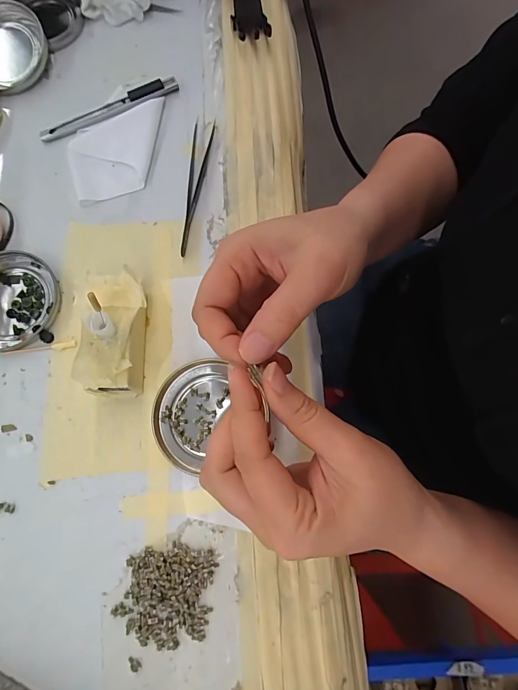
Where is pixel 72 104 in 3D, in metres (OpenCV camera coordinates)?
(-0.165, -0.209, 0.311)

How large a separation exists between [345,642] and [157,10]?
54.0 cm

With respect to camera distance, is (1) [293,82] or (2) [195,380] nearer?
(2) [195,380]

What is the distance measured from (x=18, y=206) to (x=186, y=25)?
0.23 meters

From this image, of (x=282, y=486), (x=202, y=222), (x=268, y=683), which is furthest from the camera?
(x=202, y=222)

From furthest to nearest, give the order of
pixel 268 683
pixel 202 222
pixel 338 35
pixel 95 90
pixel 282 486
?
pixel 338 35 → pixel 95 90 → pixel 202 222 → pixel 268 683 → pixel 282 486

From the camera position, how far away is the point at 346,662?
0.712 feet

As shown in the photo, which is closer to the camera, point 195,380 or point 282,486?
point 282,486

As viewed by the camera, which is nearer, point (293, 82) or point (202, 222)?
point (202, 222)

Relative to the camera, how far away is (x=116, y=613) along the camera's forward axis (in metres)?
0.22

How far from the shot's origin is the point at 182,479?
24.0 cm

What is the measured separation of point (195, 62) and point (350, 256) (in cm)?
27.8

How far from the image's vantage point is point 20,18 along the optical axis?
0.32 meters

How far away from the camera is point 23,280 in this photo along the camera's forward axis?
27.4cm

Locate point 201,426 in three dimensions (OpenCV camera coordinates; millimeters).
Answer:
(-41, 58, 245)

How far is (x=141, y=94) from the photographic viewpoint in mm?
311

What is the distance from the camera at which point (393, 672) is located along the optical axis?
40.7 centimetres

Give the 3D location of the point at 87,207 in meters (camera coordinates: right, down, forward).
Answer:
(-0.143, -0.112, 0.291)

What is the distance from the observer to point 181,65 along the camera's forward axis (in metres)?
0.34

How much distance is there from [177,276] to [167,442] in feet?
0.41

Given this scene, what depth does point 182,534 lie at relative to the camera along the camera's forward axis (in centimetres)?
23.2

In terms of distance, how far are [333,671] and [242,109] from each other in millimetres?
412

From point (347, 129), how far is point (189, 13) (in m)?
1.47
